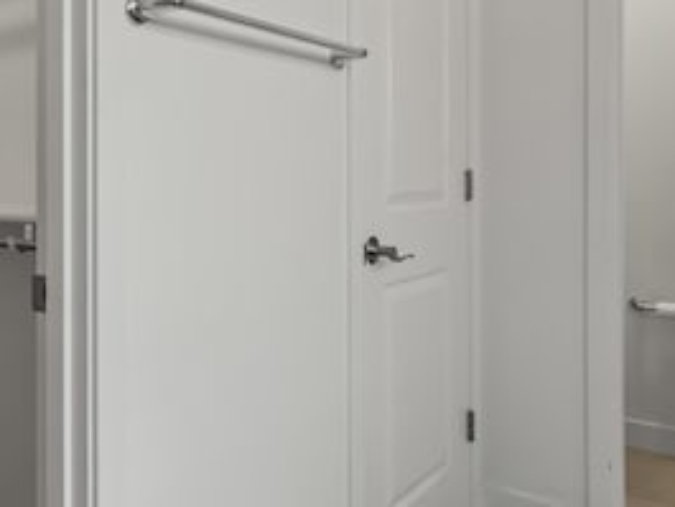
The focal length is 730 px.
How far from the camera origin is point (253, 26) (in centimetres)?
131

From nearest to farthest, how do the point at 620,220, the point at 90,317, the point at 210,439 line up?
the point at 90,317
the point at 210,439
the point at 620,220

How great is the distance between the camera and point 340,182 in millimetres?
1684

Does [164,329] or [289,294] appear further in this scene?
[289,294]

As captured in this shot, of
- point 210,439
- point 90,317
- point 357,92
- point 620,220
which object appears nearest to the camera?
point 90,317

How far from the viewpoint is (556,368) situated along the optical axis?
2.49 metres

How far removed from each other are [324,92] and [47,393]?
34.9 inches

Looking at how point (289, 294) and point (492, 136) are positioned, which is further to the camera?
point (492, 136)

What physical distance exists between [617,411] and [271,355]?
137 cm

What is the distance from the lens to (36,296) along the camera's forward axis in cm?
107

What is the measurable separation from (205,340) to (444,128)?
4.00ft

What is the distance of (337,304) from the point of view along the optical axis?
66.3 inches

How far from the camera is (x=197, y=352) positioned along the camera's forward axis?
1266mm

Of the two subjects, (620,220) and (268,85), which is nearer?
(268,85)

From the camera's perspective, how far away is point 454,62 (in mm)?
2304

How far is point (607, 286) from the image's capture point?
2.39 meters

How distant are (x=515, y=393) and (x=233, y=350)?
4.69 feet

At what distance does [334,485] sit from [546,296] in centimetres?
107

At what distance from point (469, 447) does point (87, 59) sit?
1872mm

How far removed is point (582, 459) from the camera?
8.09 ft

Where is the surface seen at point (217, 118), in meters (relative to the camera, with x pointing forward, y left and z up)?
(1.28, 0.22, 0.24)

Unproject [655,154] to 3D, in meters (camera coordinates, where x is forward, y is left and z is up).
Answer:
(3.33, -1.24, 0.42)

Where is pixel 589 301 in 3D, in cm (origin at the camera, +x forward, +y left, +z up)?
(241, -71, -13)
